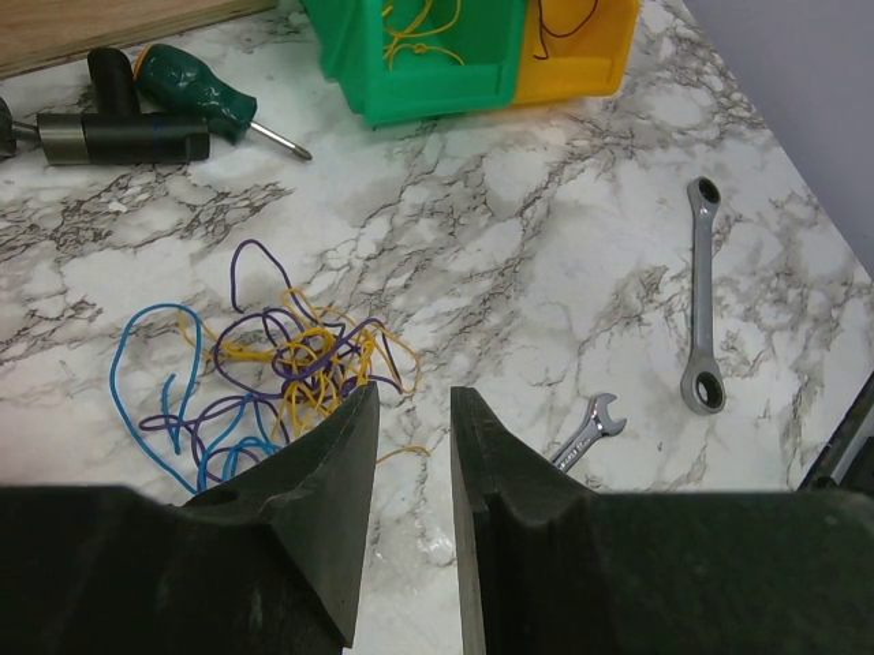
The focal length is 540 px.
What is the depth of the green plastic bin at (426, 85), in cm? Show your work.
True span ≈ 13.1 cm
Opposite edges: (321, 62), (518, 62)
Span in the image = 518 − 321 = 197 px
Depth = focal length × true span / span in the image = 540 × 13.1 / 197 = 35.9 cm
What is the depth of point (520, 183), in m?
0.40
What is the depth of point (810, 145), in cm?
59.4
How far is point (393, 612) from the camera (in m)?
0.27
